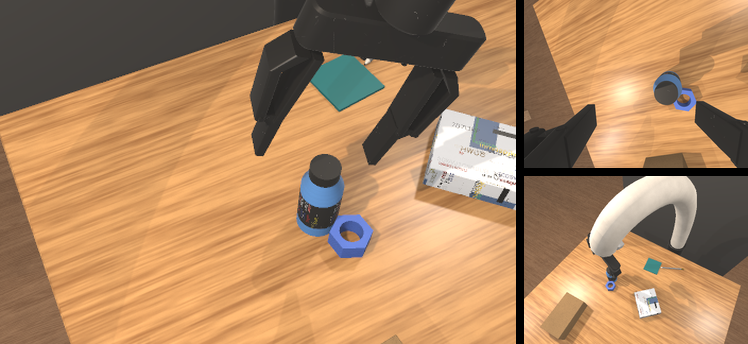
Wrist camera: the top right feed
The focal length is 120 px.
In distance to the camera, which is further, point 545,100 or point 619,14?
point 545,100

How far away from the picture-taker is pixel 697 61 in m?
0.22

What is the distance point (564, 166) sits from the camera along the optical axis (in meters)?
0.07

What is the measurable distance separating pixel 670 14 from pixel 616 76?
0.16 metres

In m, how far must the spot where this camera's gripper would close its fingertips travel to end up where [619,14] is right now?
0.22

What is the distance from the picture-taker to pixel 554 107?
4.666ft

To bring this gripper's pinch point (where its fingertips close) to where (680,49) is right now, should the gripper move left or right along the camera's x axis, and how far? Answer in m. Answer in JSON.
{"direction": "right", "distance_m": 0.073}

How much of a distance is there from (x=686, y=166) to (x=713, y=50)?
0.24m

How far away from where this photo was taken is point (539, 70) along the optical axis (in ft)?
4.54

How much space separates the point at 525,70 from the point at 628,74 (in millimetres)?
1773

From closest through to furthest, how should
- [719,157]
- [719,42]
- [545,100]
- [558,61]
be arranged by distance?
[719,42]
[719,157]
[558,61]
[545,100]

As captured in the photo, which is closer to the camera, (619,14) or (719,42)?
(719,42)

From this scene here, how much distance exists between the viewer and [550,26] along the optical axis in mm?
306

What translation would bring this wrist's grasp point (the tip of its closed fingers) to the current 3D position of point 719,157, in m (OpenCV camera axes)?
(0.156, 0.117, 0.119)

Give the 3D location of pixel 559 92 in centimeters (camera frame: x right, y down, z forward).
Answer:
(-85.4, 10.0, 135.7)

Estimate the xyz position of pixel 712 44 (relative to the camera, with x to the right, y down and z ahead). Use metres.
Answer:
(0.132, -0.068, 0.210)

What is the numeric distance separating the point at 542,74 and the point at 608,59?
4.895 feet

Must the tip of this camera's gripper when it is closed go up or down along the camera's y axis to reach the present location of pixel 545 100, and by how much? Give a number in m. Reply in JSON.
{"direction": "down", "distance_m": 0.169}

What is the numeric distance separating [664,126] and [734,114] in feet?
0.43

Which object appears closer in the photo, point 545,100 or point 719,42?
point 719,42

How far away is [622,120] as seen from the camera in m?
0.29

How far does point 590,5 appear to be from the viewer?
26.4cm

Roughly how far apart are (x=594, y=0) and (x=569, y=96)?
9.52 inches

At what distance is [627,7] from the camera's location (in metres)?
0.24

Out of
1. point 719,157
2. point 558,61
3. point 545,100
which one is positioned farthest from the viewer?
point 545,100

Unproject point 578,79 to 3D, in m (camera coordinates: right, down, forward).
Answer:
(-0.146, -0.012, 0.311)

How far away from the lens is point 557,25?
300 mm
